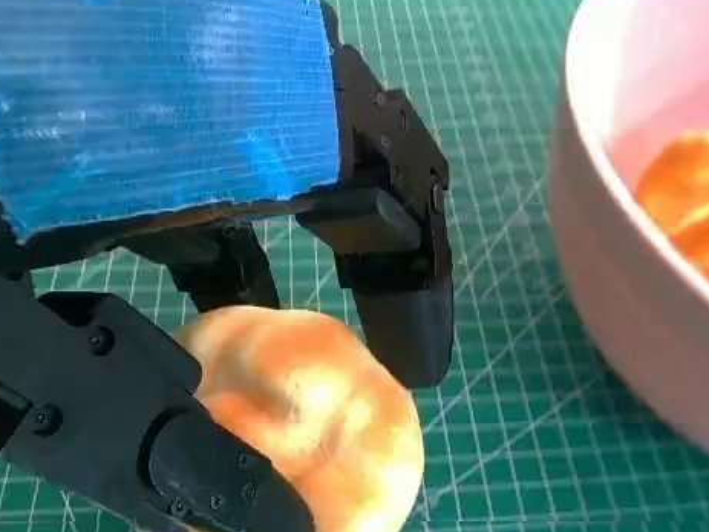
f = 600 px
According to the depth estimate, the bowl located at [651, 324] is 13 centimetres from the camera.
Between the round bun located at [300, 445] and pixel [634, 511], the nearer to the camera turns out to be the round bun located at [300, 445].
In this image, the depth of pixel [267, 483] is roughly 10 centimetres.
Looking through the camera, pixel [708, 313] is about 11 centimetres away.
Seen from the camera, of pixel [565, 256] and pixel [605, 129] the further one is pixel [605, 129].
